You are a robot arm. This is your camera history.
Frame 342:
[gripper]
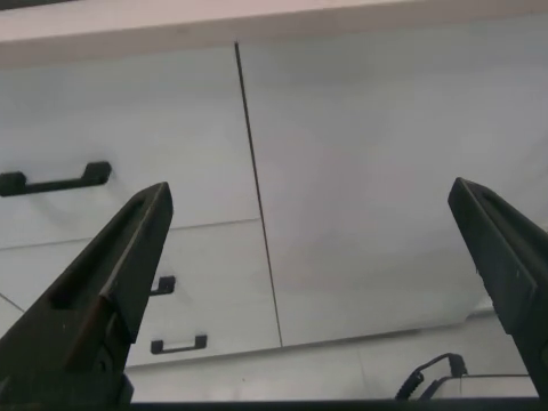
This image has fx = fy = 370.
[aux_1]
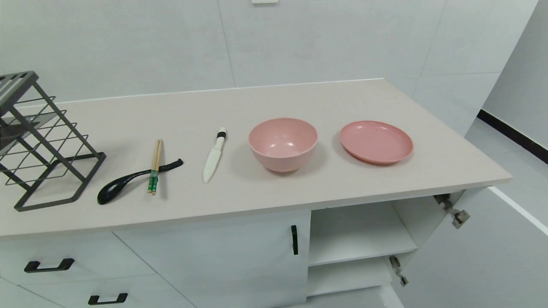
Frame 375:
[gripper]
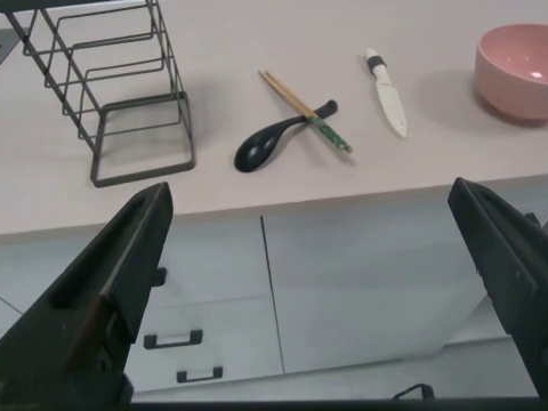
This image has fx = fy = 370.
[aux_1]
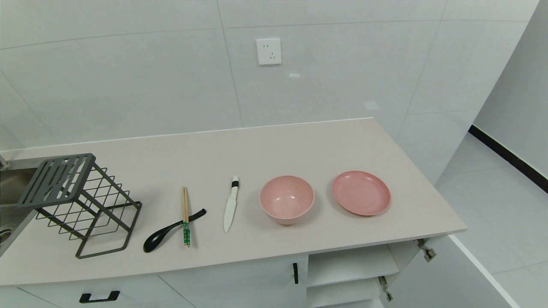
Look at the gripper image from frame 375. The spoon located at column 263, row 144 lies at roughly 408 mm from the camera.
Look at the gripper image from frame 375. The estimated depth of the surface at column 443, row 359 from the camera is 1002 mm.
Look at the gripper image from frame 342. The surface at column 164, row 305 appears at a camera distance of 580 mm.
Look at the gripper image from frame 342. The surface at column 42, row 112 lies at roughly 306 mm from the camera.
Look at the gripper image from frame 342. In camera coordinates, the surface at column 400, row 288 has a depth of 617 mm.
